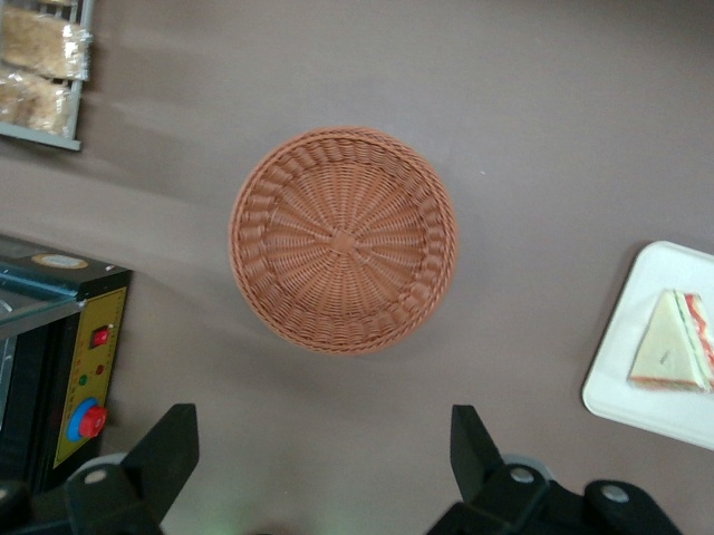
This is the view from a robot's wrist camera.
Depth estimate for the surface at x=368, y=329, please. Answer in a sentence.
It's 59.4 centimetres away.

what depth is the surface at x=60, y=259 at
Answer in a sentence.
The surface at x=60, y=259 sits about 57.6 centimetres away.

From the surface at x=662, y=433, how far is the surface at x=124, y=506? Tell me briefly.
Approximately 76.6 centimetres.

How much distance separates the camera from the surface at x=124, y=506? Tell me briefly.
Close to 9.0 centimetres.

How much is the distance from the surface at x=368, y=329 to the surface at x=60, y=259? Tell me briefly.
42.4 centimetres

